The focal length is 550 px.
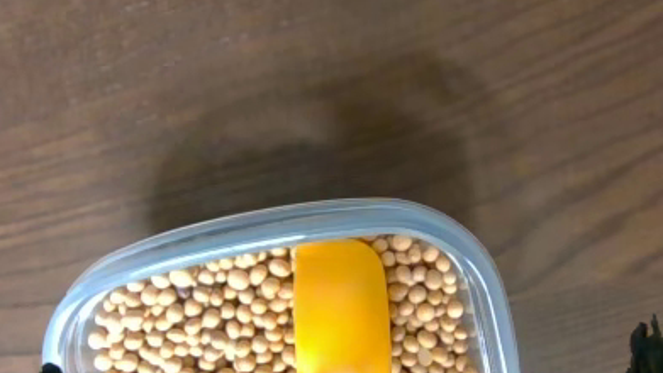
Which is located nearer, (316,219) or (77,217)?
(316,219)

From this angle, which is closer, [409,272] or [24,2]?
[409,272]

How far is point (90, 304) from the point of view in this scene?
19.0 centimetres

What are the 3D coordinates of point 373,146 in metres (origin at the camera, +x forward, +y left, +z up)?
(0.246, -0.019, 0.017)

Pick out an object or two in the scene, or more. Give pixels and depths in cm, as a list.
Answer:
- tub (490, 326): 18.6 cm

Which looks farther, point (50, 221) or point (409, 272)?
point (50, 221)

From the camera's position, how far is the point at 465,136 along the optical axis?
0.800 feet

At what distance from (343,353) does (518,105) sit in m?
0.133

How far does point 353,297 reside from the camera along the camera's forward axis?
18.9cm

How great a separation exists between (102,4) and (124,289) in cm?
12.5

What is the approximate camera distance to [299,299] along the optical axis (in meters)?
0.191

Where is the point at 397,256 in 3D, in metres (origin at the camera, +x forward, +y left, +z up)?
(0.200, -0.024, -0.026)

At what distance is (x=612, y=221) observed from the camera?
248 mm

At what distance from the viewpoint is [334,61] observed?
24.1cm

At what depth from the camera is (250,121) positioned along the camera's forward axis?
0.245m

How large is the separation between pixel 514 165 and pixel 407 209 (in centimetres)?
8.7

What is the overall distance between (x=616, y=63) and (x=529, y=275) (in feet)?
0.330

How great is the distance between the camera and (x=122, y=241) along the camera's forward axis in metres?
0.255
